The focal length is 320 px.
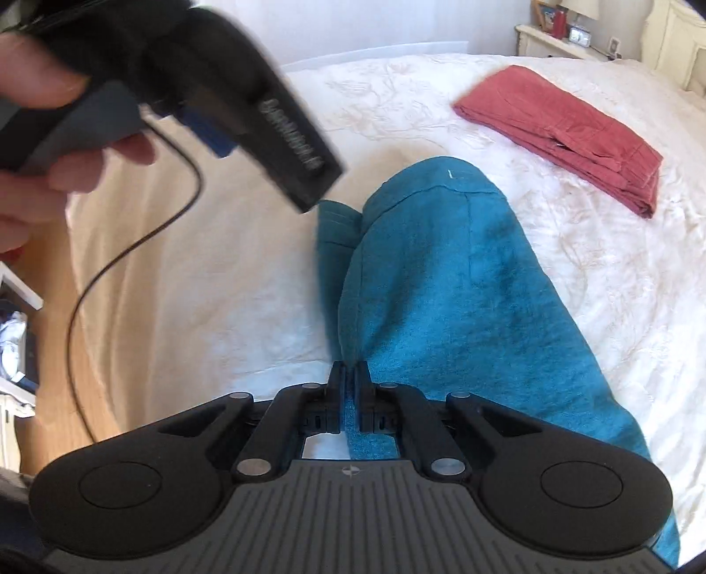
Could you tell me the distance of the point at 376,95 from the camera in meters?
0.397

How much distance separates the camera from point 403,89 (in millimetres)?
405

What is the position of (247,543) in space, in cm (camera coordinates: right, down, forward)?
(-1.6, 3.7, 3.8)

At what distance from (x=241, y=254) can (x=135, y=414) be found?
17.7 cm

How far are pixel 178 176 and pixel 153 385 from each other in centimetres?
23.1

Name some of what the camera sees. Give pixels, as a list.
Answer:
- teal pants [441, 287]
- nightstand [540, 46]

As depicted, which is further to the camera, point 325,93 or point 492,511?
point 325,93

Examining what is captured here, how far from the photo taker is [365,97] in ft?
1.294

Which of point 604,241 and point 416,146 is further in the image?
point 416,146

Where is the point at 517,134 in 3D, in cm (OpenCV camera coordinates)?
(21.0, -20.2, 33.7)

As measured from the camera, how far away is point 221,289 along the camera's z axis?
274mm

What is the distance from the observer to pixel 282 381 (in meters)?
0.232

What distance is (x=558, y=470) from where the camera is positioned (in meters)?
0.049

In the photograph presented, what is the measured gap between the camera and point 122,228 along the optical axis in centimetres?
31.0

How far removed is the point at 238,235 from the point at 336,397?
241mm

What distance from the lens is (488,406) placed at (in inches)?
3.20

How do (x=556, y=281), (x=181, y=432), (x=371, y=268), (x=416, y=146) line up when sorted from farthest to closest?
(x=416, y=146) > (x=556, y=281) > (x=371, y=268) > (x=181, y=432)

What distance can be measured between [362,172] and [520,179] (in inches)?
7.19
